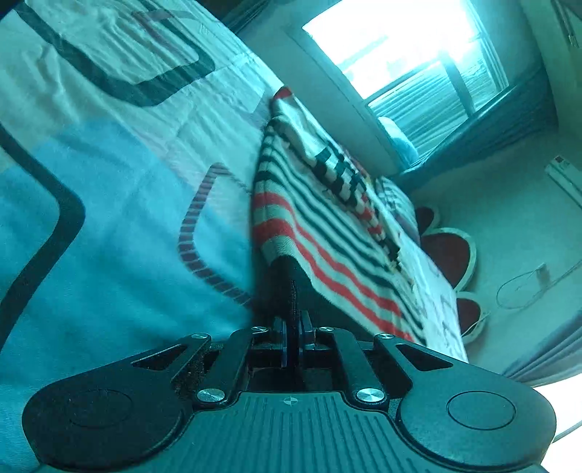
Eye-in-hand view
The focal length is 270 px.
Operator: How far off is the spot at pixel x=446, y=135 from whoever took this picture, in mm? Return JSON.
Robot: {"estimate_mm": 2192}
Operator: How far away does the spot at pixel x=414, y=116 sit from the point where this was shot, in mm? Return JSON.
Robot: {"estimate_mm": 2075}
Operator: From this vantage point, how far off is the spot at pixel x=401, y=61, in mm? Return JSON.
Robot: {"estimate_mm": 1714}
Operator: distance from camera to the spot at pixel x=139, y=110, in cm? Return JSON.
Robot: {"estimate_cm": 13.6}
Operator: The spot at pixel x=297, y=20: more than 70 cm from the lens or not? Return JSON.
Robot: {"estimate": true}
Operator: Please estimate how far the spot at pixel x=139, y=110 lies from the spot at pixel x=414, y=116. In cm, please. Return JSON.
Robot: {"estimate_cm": 255.9}
